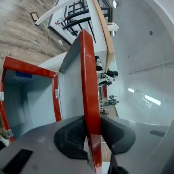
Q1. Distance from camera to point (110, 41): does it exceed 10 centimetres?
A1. yes

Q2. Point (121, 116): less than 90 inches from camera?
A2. no

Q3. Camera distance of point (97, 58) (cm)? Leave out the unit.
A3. 159.2

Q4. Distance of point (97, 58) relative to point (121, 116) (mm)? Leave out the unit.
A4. 4014

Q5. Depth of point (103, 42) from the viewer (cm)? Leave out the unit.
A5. 24.2

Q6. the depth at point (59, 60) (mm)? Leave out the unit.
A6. 332

